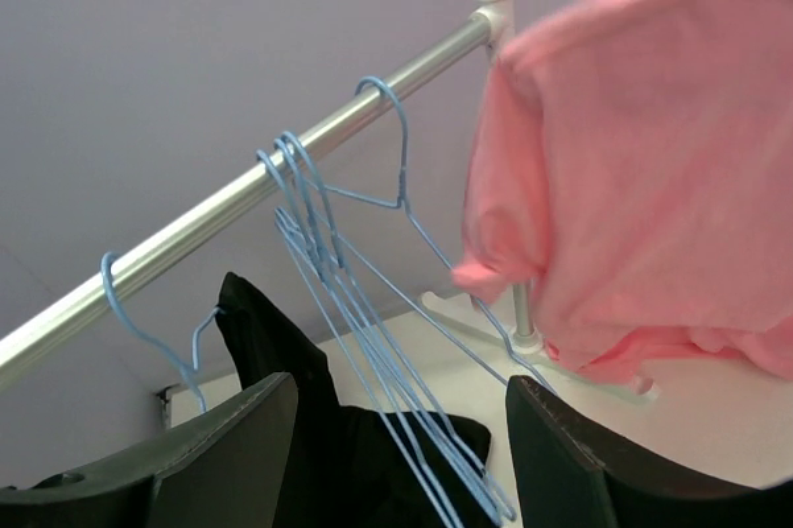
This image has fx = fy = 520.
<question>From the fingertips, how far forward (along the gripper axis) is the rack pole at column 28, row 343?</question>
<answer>0.07 meters</answer>
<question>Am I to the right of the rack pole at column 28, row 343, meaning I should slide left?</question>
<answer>yes</answer>
